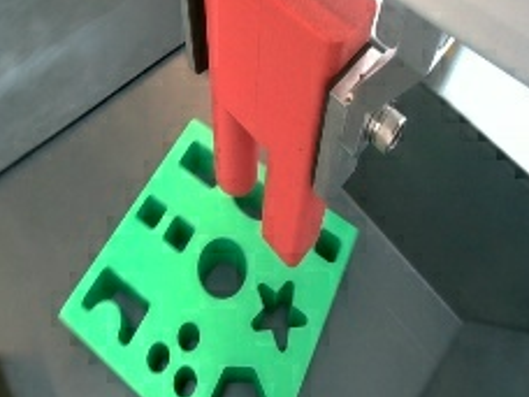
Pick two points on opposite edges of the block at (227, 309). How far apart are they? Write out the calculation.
True size ≈ 22.6 cm
Edges: (114, 233), (307, 363)
Apparent size = √((307 - 114)² + (363 - 233)²) = 233 px
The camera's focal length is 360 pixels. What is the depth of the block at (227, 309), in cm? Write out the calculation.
Depth = focal length × true size / apparent size = 360 × 22.6 / 233 = 34.9 cm
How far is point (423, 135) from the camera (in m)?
0.39
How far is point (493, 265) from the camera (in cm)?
37.5
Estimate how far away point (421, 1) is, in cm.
6.9
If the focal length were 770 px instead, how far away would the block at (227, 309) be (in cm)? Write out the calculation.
Depth = focal length × true size / apparent size = 770 × 22.6 / 233 = 74.7 cm
